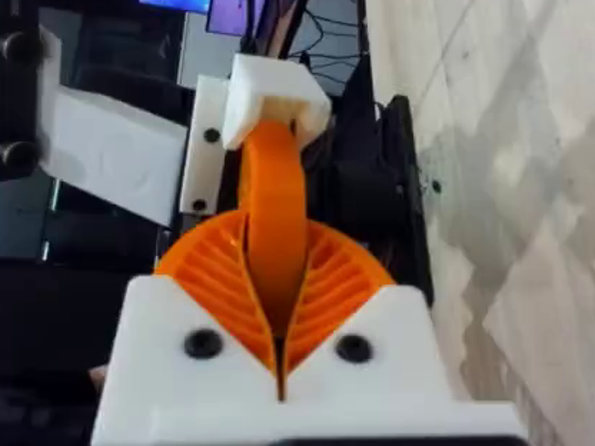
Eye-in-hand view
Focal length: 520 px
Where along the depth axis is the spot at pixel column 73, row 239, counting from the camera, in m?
3.214 meters
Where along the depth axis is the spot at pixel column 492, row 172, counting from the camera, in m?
0.348 meters
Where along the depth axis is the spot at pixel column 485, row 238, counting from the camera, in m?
0.349 meters
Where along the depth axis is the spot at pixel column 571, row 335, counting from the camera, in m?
0.270 meters
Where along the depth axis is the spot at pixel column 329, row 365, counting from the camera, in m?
0.136 meters
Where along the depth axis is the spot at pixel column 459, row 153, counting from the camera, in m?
0.391 meters
